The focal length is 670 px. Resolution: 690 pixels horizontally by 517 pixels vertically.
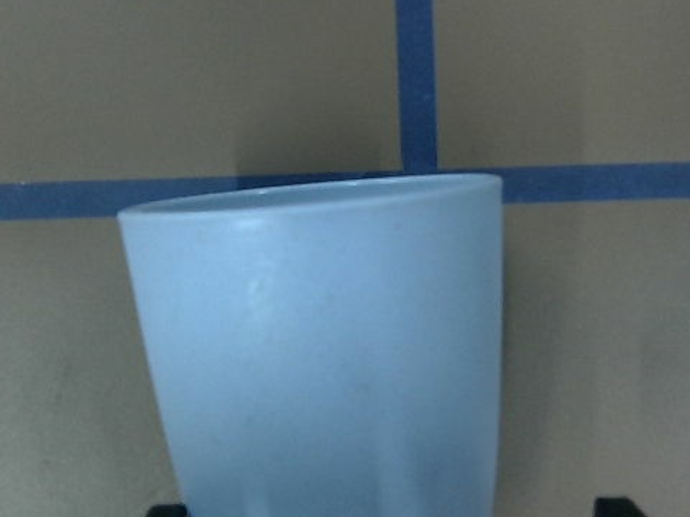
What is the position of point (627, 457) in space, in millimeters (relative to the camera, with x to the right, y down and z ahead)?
(80, 56, 188)

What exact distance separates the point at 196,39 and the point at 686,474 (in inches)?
7.19

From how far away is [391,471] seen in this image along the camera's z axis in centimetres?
11.9

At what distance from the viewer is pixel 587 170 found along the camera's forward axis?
185 millimetres

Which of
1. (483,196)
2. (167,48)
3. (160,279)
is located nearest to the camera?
(160,279)

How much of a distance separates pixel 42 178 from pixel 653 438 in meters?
0.185

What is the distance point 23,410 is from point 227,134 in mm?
96

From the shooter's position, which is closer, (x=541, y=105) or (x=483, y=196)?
(x=483, y=196)

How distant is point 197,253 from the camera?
116 millimetres

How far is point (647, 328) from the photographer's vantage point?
18.7cm

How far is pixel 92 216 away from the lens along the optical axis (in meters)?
0.182

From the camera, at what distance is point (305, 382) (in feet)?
0.373

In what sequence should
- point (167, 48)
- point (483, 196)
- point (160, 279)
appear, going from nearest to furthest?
point (160, 279), point (483, 196), point (167, 48)

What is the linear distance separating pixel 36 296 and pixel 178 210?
4.7cm

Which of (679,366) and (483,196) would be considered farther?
(679,366)

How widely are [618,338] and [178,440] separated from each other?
0.124 metres

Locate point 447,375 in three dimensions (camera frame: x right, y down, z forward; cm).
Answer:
(1.9, 2.2, 12.5)

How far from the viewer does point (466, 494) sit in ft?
0.473

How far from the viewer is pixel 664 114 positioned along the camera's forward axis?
18.5 cm

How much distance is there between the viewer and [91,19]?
18.0cm

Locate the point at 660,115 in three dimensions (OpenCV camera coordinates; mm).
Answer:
(86, -39, 185)

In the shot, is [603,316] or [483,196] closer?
[483,196]

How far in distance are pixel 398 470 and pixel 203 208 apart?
0.304ft
